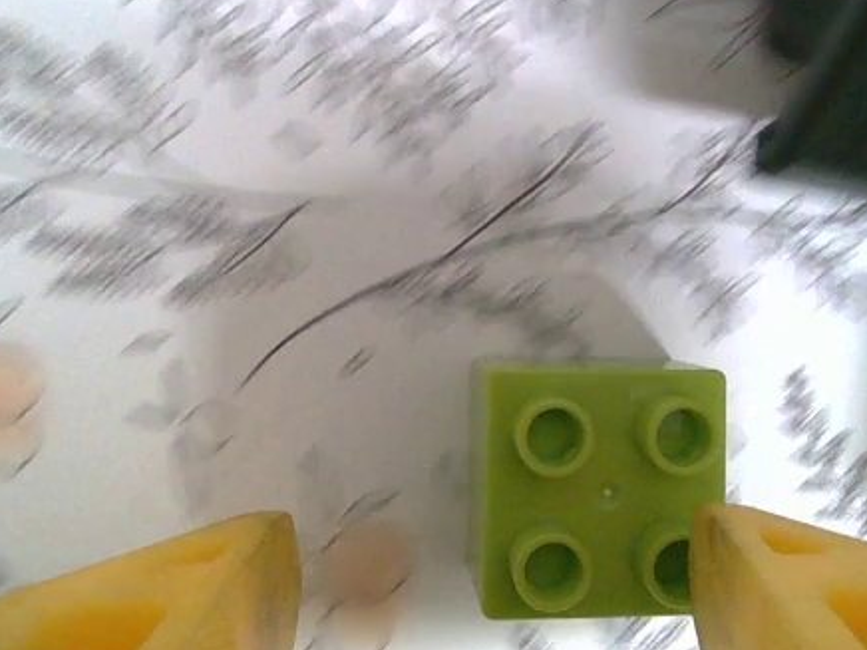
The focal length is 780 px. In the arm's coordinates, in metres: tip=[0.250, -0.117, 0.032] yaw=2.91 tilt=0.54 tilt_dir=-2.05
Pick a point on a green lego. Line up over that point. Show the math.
Green lego: at (597, 484)
Where the gripper would land: (487, 535)
Gap right in the image ≈ 0.014 m
Gap up in the image ≈ 0.005 m
Image right, in the arm's axes = (cos(yaw), sin(yaw)) = (cos(2.91), sin(2.91)) = (-0.973, 0.230)
Image up, in the arm's axes = (-sin(yaw), cos(yaw)) = (-0.230, -0.973)
Move = gap right · image right + gap up · image up = 0.014 · (-0.973, 0.230) + 0.005 · (-0.230, -0.973) = (-0.015, -0.002) m
Goal = tip + move = (0.250, -0.117) + (-0.015, -0.002) = (0.235, -0.119) m
Distance to move = √((-0.015)² + (-0.002)²) = 0.015 m
Lined up before moving (within 0.02 m)? 0.015 < 0.02, so yes
